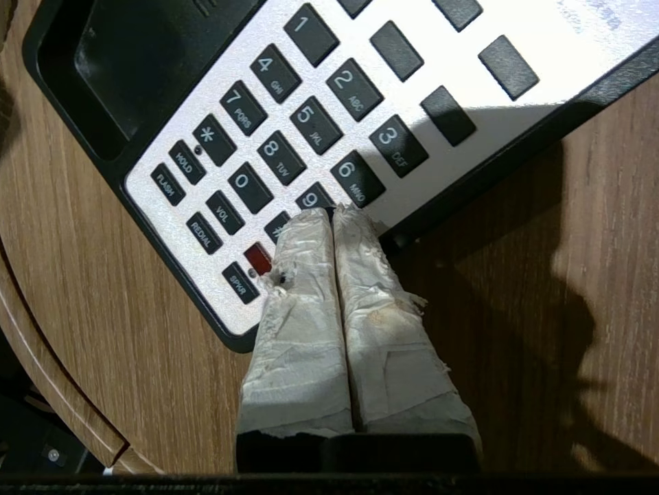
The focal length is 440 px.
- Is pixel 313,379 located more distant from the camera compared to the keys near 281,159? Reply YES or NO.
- NO.
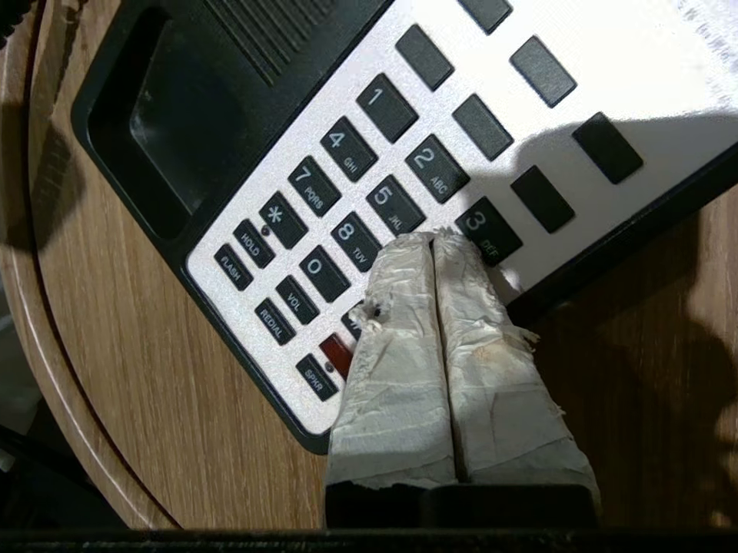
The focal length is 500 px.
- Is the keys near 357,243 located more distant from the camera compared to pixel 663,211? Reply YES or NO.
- YES.
